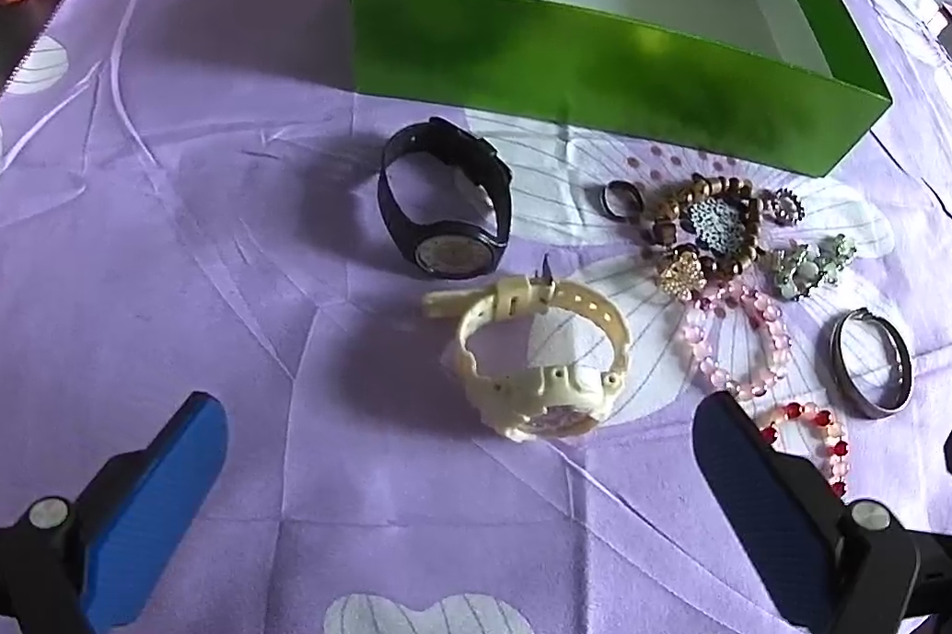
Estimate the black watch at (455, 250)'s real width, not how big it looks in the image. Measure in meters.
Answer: The black watch at (455, 250): about 0.057 m.
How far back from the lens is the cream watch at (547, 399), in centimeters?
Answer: The depth is 17.3 cm.
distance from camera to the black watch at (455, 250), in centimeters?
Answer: Around 21.6 cm.
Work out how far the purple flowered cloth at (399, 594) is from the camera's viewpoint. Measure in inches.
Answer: Close to 6.7 in.
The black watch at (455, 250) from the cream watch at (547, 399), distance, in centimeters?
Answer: Close to 7.0 cm.
